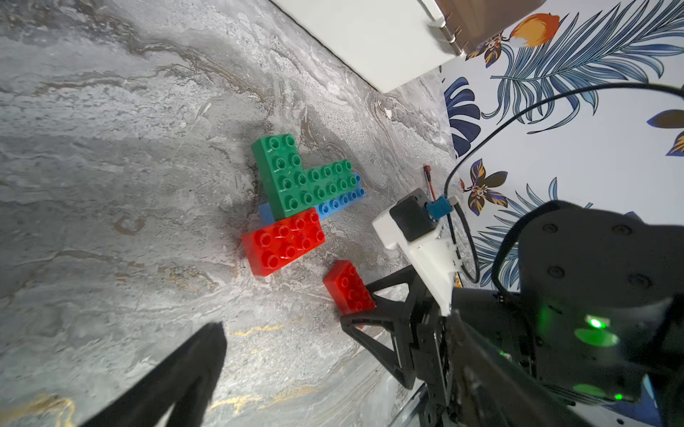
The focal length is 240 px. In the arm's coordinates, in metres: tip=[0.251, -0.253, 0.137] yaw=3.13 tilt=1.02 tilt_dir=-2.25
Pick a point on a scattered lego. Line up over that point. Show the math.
Scattered lego: pixel (343, 282)
Spot straight below the gripper: (219, 306)
Gap right in the image ≈ 0.115 m
Gap up in the image ≈ 0.013 m
Image right, in the arm's axes = (cos(yaw), sin(yaw)) = (cos(3.13), sin(3.13)) = (-1.000, 0.012)
Image up, in the arm's axes = (-sin(yaw), cos(yaw)) = (-0.012, -1.000)
Move = gap right × image right + gap up × image up = 0.115 × (-1.000, 0.012) + 0.013 × (-0.012, -1.000) = (-0.115, -0.012) m
Goal = tip + move = (0.251, -0.253) + (-0.115, -0.012) = (0.136, -0.265) m
Length of the move = √((-0.115)² + (-0.012)²) = 0.116 m
Lined up before moving (within 0.02 m)? 0.116 ≥ 0.02, so no
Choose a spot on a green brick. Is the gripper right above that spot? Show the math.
Green brick: pixel (279, 162)
Spot straight below the gripper: (219, 306)
Gap right in the image ≈ 0.020 m
Gap up in the image ≈ 0.104 m
Image right, in the arm's axes = (cos(yaw), sin(yaw)) = (cos(3.13), sin(3.13)) = (-1.000, 0.012)
Image up, in the arm's axes = (-sin(yaw), cos(yaw)) = (-0.012, -1.000)
Move = gap right × image right + gap up × image up = 0.020 × (-1.000, 0.012) + 0.104 × (-0.012, -1.000) = (-0.021, -0.104) m
Goal = tip + move = (0.251, -0.253) + (-0.021, -0.104) = (0.230, -0.357) m
Length of the move = √((-0.021)² + (-0.104)²) = 0.106 m
Lined up (within 0.02 m)? 0.106 ≥ 0.02, so no
